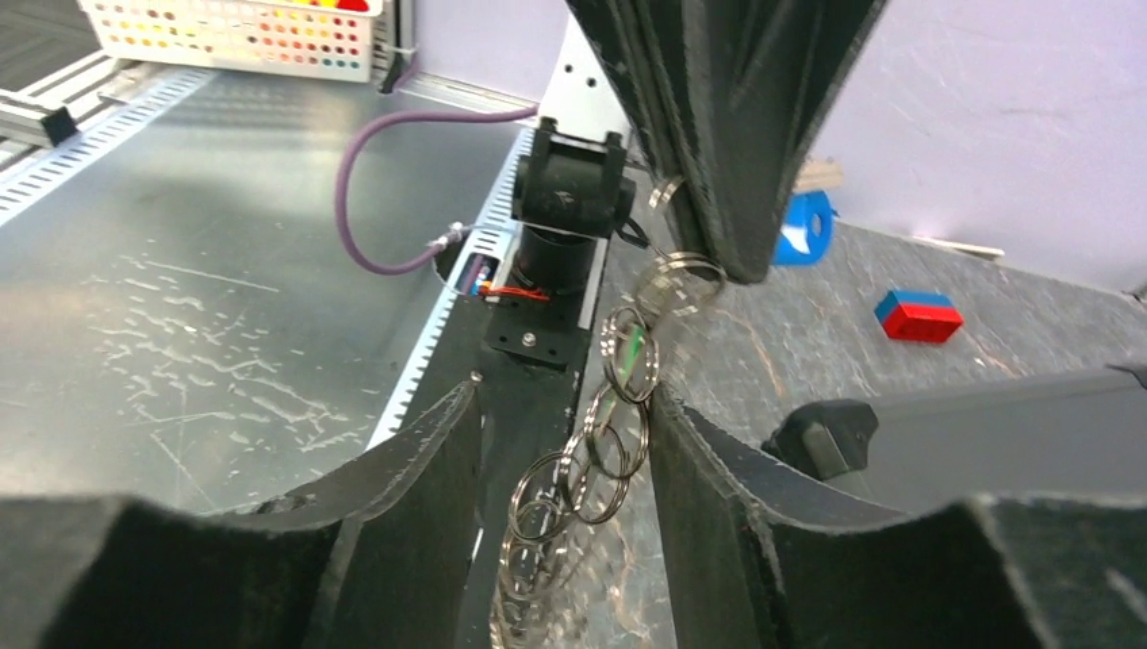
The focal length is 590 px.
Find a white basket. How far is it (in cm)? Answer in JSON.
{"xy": [296, 39], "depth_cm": 64.0}
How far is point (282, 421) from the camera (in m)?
0.387
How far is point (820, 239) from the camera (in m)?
0.157
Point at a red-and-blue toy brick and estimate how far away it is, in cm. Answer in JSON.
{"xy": [917, 314], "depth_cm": 54.9}
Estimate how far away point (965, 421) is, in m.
0.358
